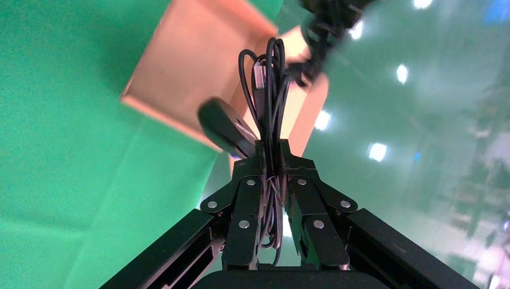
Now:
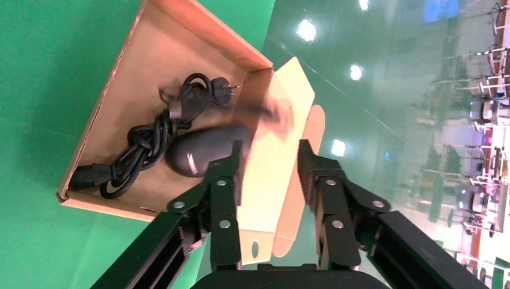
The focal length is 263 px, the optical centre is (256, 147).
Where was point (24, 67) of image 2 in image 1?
[116, 10]
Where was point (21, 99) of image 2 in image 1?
[113, 30]
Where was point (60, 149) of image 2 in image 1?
[131, 66]
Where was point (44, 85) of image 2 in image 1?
[125, 23]
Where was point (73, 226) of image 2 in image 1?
[134, 117]
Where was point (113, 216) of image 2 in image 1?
[159, 118]
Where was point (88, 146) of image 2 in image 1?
[147, 67]
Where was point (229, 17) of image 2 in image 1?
out of view
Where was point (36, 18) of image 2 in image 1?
out of view
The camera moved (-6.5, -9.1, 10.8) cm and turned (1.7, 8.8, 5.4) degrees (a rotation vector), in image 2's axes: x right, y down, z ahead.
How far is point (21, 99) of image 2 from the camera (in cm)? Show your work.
Same point in image 1: (113, 30)
Lens distortion: small
Corrected for the turn = (113, 30) rotated by (-1.7, -8.8, -5.4) degrees = (46, 44)
Disparity in y = 44 - 99 = -55 px
Pixels from centre = 44 - 147 = -103 px
Depth = (focal length × move down - pixels from centre × move ahead) / disparity = (263 × (-9.1) - (-103) × 10.8) / (-55) = (-2393.3 - (-1112.4)) / (-55) = -1280.9 / (-55) = 23.3 cm
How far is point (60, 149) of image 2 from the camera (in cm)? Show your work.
Same point in image 1: (131, 66)
Lens distortion: small
Corrected for the turn = (131, 66) rotated by (-1.7, -8.8, -5.4) degrees = (71, 82)
Disparity in y = 82 - 149 = -67 px
Pixels from centre = 82 - 147 = -65 px
Depth = (focal length × move down - pixels from centre × move ahead) / disparity = (263 × (-9.1) - (-65) × 10.8) / (-67) = (-2393.3 - (-702)) / (-67) = -1691.3 / (-67) = 25.2 cm
